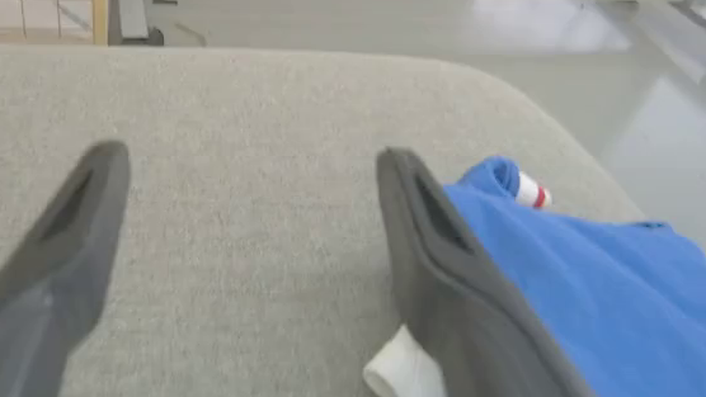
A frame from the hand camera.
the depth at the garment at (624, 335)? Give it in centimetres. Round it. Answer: 23 centimetres
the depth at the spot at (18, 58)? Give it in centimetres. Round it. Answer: 34 centimetres
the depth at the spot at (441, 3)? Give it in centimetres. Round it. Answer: 134 centimetres
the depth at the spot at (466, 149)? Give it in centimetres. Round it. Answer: 38 centimetres
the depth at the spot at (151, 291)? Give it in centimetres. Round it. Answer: 24 centimetres
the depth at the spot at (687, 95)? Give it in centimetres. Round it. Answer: 127 centimetres
